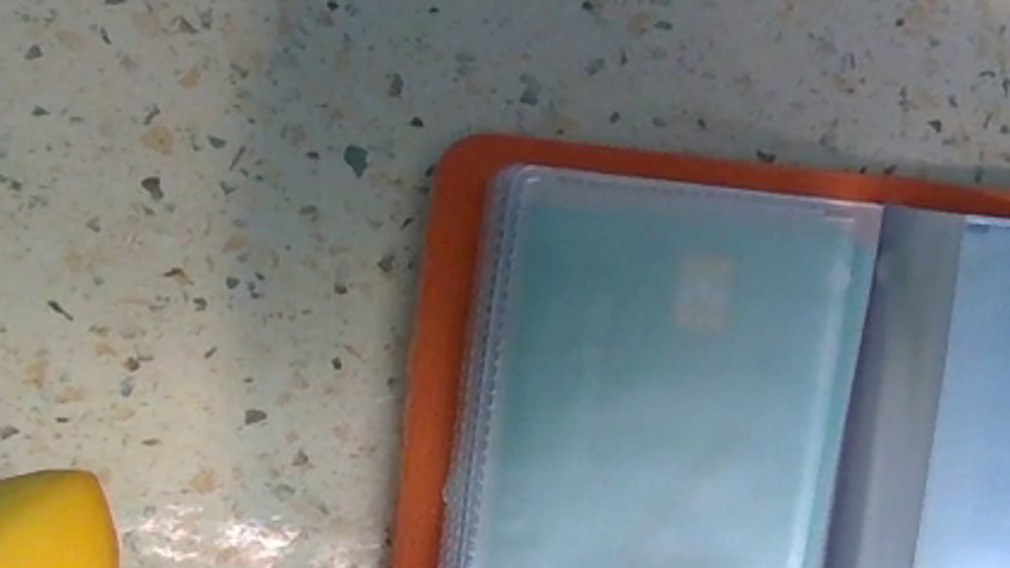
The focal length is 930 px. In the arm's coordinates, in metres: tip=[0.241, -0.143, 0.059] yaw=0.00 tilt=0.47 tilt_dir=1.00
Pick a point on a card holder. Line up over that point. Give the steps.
Card holder: at (660, 368)
Going straight down, the gripper lands at: (498, 411)
Error right in the image ≈ 0.024 m
Error up in the image ≈ 0.005 m
Image right, in the arm's axes = (cos(yaw), sin(yaw)) = (cos(0.00), sin(0.00)) = (1.000, 0.000)
Image up, in the arm's axes = (-sin(yaw), cos(yaw)) = (0.000, 1.000)
Move = error right * image right + error up * image up = 0.024 * (1.000, 0.000) + 0.005 * (0.000, 1.000) = (0.024, 0.005) m
Target = tip + move = (0.241, -0.143) + (0.024, 0.005) = (0.265, -0.138) m
Distance to move = sqrt(0.024^2 + 0.005^2) = 0.025 m
Lined up before the move (within 0.02 m)? 0.025 >= 0.02, so no
